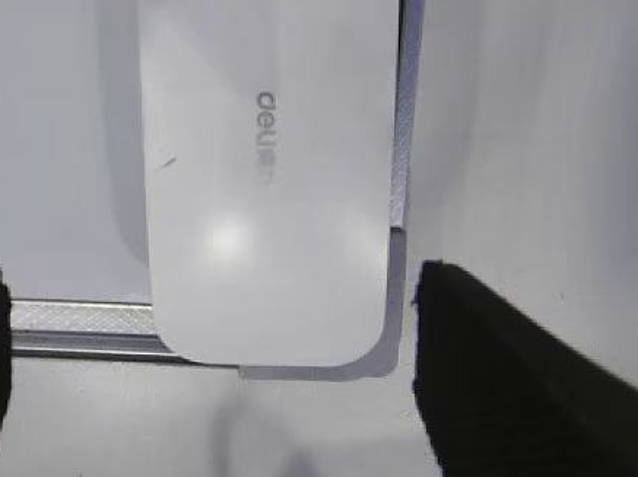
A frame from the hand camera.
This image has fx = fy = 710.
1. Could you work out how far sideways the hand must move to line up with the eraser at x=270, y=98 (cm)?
1.7 centimetres right
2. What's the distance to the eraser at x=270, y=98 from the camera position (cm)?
17.8 centimetres
